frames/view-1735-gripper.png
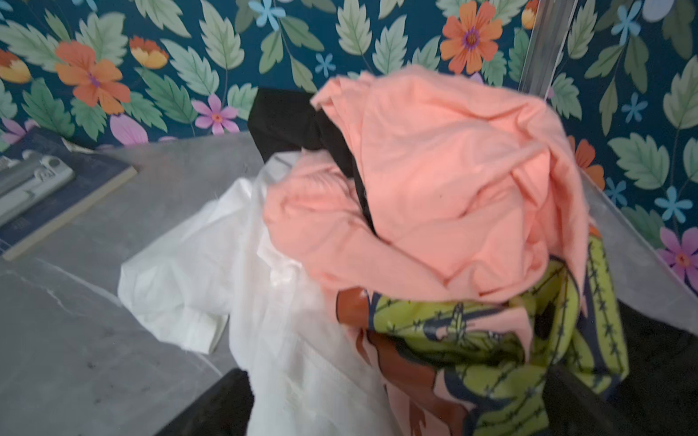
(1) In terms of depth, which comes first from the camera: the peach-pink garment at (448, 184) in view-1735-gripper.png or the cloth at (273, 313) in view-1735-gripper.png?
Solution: peach-pink garment
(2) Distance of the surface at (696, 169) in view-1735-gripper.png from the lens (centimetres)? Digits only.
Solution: 22.0
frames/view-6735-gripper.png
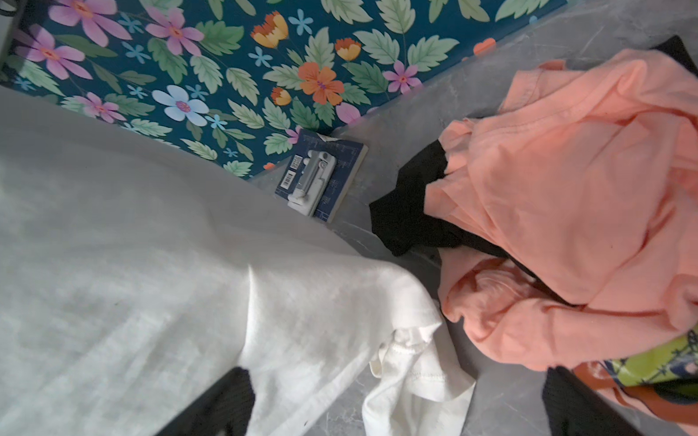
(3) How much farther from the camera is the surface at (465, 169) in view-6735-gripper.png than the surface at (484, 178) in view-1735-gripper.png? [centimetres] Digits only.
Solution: 6.8
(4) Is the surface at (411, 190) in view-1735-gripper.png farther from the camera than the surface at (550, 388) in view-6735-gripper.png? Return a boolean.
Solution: true
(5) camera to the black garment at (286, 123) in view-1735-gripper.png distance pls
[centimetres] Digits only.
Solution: 25.3
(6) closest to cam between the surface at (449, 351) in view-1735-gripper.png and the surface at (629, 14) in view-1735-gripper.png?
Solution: surface at (449, 351) in view-1735-gripper.png
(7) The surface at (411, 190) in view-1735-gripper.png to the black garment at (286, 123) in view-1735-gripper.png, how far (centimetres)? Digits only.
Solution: 12.9
